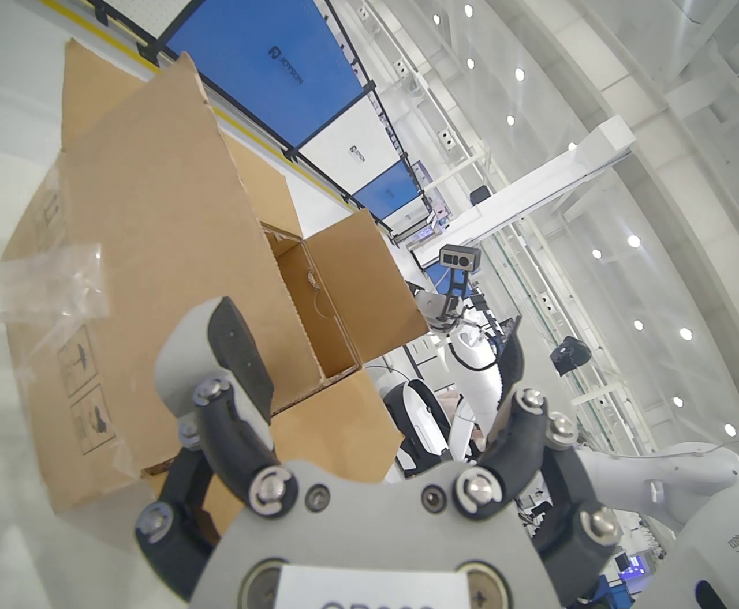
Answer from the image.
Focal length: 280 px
Tell me how far into the scene point x=124, y=450 sits, measured from the camera.
[A] 25cm [B] 15cm [C] 43cm [D] 8cm
B
Identify whichever of point x=597, y=540 and point x=216, y=97 lies farther from the camera.
[A] point x=216, y=97 [B] point x=597, y=540
A
what depth is point x=496, y=218 at
[A] 817cm [B] 570cm
B
is point x=369, y=80 nearer to camera compared to point x=146, y=364
[A] Yes [B] No
B
Based on this photo, what's the distance between point x=496, y=218 and point x=369, y=80?
[A] 231cm [B] 405cm [C] 131cm [D] 75cm
B
